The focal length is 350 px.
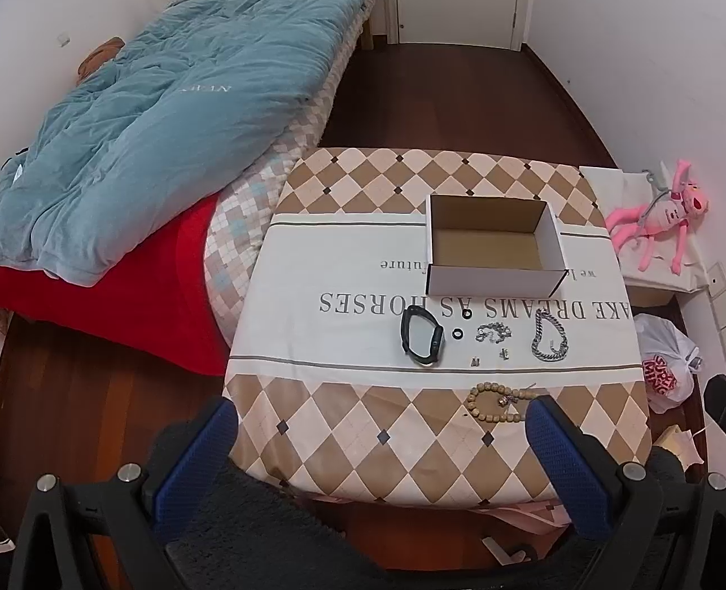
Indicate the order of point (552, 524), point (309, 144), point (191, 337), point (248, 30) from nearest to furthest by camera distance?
point (552, 524) < point (191, 337) < point (309, 144) < point (248, 30)

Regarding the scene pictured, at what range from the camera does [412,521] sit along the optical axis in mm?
662

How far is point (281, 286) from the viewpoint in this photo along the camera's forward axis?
48.5 centimetres

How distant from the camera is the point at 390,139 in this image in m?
1.32

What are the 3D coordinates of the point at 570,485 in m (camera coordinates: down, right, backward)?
(0.052, 0.056, -0.071)

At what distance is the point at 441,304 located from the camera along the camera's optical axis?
44.6 cm

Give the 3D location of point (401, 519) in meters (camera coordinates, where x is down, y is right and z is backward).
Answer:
(0.511, 0.082, -0.669)

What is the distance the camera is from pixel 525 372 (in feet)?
1.27

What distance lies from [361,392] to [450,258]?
8.79 inches

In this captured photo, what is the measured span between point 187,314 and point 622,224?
1079 mm

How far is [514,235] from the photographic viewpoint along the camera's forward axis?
1.598 feet

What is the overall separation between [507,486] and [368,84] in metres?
1.84

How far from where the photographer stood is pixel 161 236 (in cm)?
47.8

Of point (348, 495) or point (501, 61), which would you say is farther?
point (501, 61)

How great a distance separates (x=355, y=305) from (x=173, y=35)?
5.626 ft

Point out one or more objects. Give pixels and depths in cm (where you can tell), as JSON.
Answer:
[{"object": "thick silver chain", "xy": [549, 342]}, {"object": "thin silver chain", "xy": [494, 332]}, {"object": "black watch", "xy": [422, 337], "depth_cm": 42.6}, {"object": "empty open cardboard box", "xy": [493, 247], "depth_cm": 48.1}, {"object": "wooden bead bracelet", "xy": [501, 402]}, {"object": "cloth-covered table", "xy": [356, 275], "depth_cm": 48.1}]

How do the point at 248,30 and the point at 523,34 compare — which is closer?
the point at 248,30

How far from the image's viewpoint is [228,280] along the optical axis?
497mm
